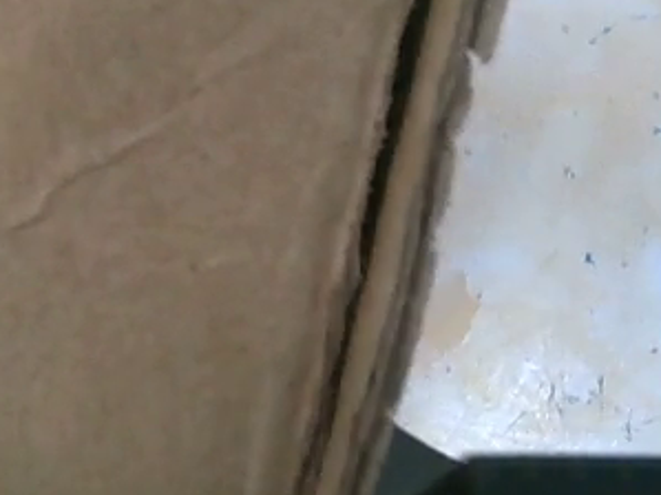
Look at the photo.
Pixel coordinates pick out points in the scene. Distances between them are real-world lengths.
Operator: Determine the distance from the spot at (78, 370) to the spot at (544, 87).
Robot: 18.9 cm
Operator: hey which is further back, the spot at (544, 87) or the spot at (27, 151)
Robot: The spot at (544, 87)
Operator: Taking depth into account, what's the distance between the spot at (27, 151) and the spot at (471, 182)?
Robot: 18.0 cm
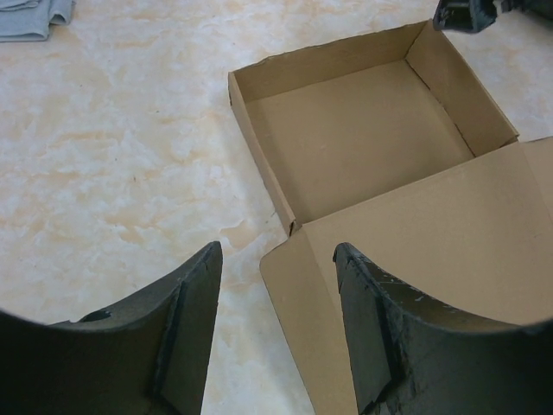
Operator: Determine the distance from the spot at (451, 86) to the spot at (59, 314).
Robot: 49.8 cm
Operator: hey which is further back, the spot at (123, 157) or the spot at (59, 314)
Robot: The spot at (123, 157)
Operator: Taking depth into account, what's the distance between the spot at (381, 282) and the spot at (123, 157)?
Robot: 36.1 cm
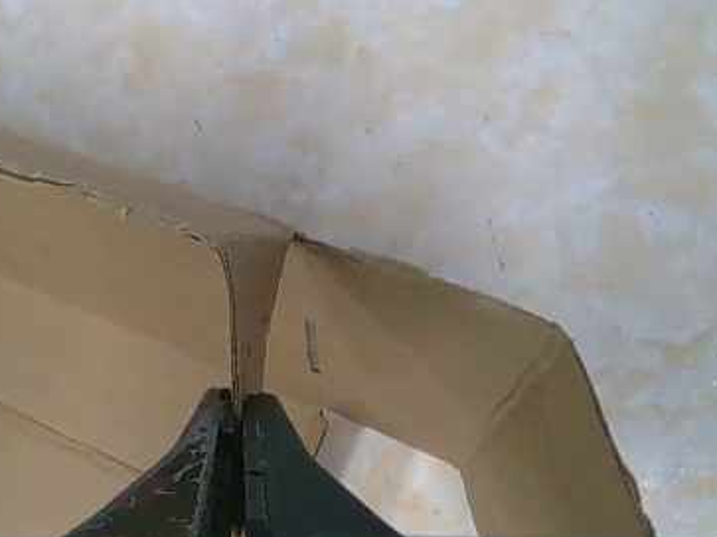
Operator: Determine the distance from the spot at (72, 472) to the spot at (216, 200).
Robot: 14.9 cm
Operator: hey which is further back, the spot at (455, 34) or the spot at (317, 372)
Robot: The spot at (455, 34)
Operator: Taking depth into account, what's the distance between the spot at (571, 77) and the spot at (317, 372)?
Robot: 17.5 cm
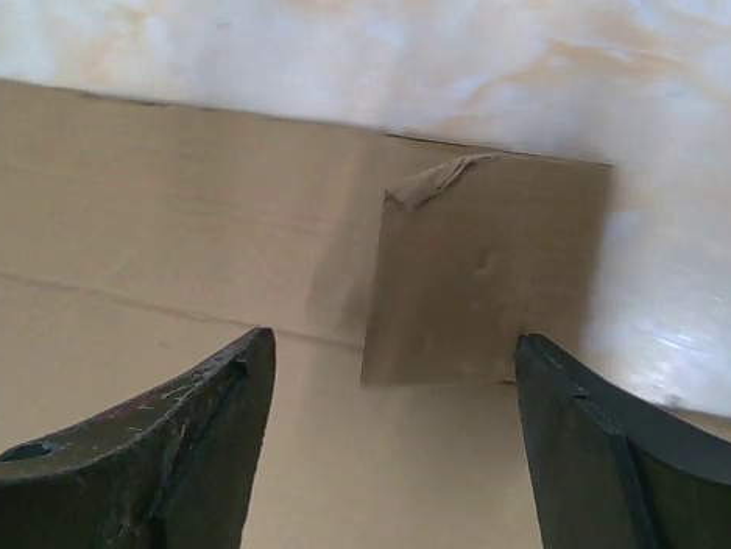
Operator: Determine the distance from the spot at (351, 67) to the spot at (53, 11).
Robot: 9.1 cm
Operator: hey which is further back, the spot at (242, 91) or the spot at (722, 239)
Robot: The spot at (242, 91)
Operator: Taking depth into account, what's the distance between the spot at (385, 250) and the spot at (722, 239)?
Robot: 8.5 cm
